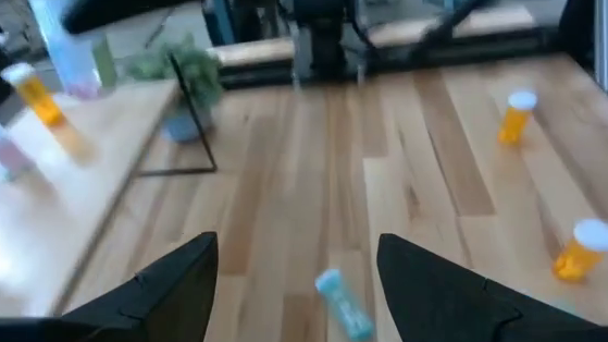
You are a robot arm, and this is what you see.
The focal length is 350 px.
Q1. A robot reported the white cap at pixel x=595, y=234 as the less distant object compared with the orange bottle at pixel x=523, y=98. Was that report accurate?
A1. Yes.

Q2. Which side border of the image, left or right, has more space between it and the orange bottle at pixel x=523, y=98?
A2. Left.

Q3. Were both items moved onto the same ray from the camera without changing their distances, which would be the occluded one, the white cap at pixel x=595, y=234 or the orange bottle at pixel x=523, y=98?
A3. The orange bottle.

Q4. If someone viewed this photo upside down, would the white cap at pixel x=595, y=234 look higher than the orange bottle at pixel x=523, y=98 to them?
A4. Yes.

